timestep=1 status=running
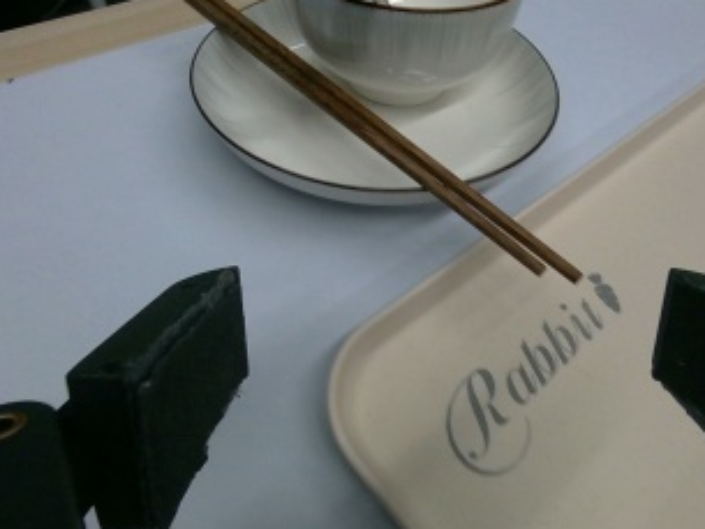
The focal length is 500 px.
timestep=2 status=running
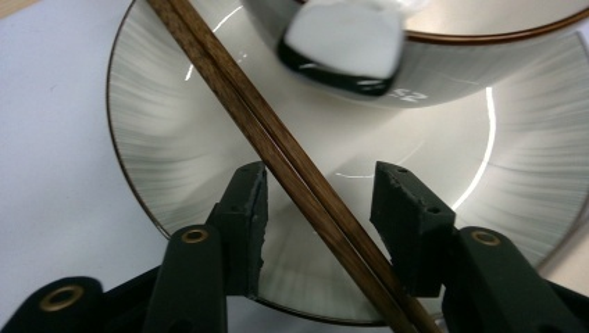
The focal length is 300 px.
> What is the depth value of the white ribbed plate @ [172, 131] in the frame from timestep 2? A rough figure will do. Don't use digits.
Twelve centimetres.
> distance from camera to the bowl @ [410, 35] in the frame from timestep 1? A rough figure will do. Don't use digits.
Twenty-one centimetres.
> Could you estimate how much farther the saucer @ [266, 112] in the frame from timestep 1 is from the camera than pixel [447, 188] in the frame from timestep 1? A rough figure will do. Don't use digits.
Seven centimetres.
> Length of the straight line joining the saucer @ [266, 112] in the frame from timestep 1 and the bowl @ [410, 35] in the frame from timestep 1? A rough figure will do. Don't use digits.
Nine centimetres.
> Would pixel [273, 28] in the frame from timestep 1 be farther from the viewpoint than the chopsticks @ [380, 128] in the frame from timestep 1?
Yep.
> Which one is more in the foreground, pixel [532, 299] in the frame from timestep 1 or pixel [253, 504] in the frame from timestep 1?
Pixel [253, 504] in the frame from timestep 1.
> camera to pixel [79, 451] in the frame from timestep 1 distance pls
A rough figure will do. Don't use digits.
Seven centimetres.
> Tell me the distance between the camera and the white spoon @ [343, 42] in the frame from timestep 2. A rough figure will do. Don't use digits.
Four centimetres.
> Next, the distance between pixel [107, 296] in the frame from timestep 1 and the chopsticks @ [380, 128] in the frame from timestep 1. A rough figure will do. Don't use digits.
Thirteen centimetres.
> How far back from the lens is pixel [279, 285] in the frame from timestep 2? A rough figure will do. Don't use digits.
Ten centimetres.
